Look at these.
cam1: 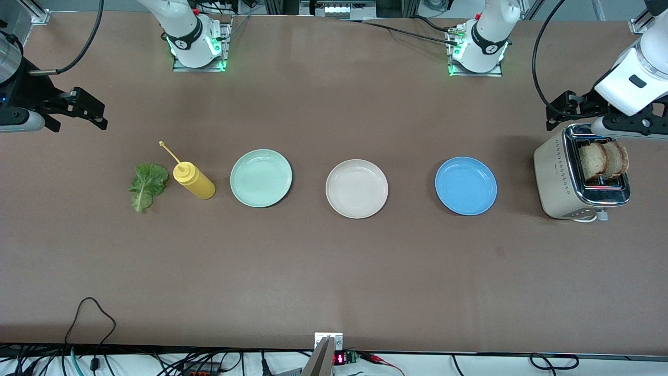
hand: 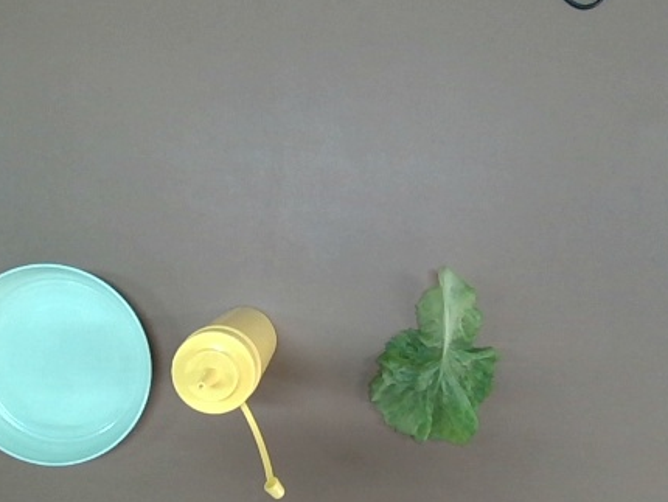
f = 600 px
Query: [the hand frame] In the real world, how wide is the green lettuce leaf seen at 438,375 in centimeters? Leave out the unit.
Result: 10.7
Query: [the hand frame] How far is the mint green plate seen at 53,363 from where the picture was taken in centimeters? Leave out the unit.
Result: 59.5
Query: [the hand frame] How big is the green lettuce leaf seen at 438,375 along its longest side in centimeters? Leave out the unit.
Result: 15.7
